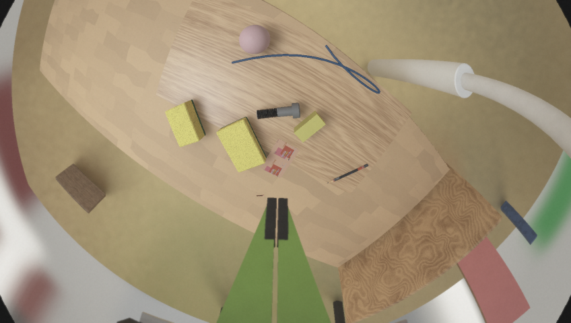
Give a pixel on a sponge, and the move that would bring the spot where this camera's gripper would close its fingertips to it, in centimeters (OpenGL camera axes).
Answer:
[242,145], offset (-8.5, 6.3, -26.4)

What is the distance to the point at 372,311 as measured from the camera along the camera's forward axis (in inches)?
16.48

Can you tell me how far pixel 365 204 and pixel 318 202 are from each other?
0.442ft

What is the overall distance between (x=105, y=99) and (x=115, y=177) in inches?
52.95

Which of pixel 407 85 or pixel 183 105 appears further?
pixel 407 85

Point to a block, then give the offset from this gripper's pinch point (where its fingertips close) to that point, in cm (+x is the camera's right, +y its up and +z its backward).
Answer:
(309, 126), offset (5.2, 9.6, -23.7)

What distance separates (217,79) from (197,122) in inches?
4.07

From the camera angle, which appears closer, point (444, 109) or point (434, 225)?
point (434, 225)

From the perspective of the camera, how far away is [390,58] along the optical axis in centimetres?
82.9

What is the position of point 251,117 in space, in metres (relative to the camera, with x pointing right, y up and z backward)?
(-0.072, 0.093, -0.402)

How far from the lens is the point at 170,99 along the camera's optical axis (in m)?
0.383

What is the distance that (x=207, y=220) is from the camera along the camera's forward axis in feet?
4.538

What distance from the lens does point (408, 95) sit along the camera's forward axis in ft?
2.991

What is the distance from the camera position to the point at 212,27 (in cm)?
31.3

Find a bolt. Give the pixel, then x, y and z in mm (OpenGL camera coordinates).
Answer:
(280, 112), at (-10, 96, -371)

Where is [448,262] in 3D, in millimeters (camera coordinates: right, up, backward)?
(404, -252, -321)

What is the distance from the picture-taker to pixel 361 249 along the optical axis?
598mm

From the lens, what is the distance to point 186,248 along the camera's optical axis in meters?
1.595

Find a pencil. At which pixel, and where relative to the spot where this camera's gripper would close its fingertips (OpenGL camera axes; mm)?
(349, 173), offset (157, 1, -313)

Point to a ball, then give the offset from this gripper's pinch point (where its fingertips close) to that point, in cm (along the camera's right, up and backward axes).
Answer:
[254, 39], offset (-4.5, 23.3, -14.4)

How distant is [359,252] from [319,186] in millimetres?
333

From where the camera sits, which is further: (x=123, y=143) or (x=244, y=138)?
(x=123, y=143)
